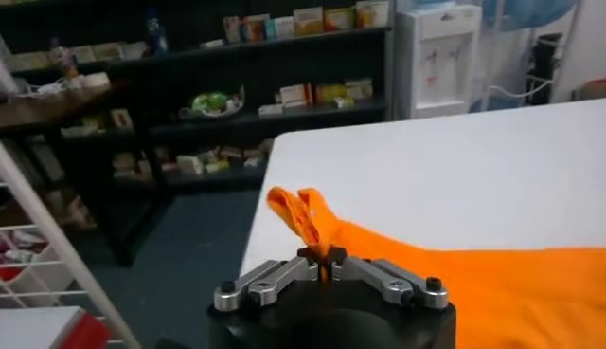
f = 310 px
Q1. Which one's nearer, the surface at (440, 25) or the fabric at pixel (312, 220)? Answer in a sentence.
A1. Comparing the surface at (440, 25) and the fabric at pixel (312, 220), the smaller distance from the camera belongs to the fabric at pixel (312, 220).

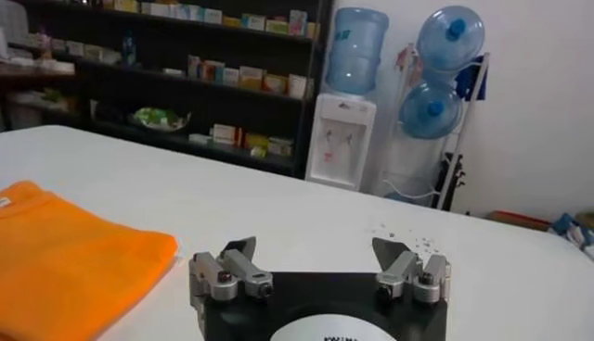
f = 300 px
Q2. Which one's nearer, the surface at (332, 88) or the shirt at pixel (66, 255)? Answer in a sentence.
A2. Comparing the surface at (332, 88) and the shirt at pixel (66, 255), the smaller distance from the camera belongs to the shirt at pixel (66, 255).

